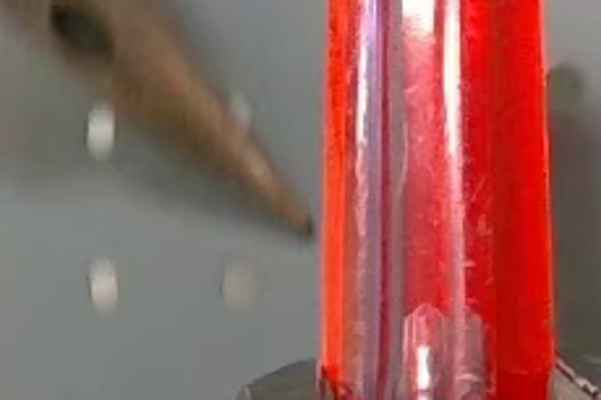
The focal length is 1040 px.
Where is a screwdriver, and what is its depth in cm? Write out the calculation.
Pixel: (435, 205)
Edges: (319, 359), (552, 356)
Size in pixels = sqrt((552 - 319)**2 + (359 - 356)**2) = 233 px
Physical size ~ 2.2 cm
Depth = focal length * physical size / size in pixels = 1040 * 2.2 / 233 = 9.8 cm
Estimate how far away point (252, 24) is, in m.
0.146
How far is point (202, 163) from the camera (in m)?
0.149
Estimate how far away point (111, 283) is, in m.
0.157
